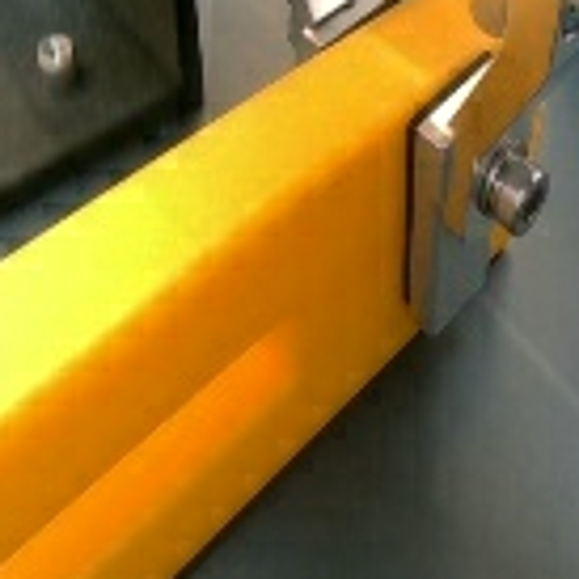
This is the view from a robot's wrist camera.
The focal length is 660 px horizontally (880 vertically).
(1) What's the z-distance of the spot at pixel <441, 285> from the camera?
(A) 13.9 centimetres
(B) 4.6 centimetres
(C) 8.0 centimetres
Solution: A
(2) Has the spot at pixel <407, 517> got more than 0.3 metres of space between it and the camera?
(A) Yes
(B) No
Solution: B
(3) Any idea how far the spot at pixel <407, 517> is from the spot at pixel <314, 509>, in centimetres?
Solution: 1.9 centimetres
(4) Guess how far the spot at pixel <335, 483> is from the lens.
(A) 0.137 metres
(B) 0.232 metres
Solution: A
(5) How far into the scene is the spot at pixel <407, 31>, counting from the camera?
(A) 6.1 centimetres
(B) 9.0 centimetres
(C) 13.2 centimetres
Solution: C
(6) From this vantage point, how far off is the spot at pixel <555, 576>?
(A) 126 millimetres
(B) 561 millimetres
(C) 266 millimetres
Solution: A
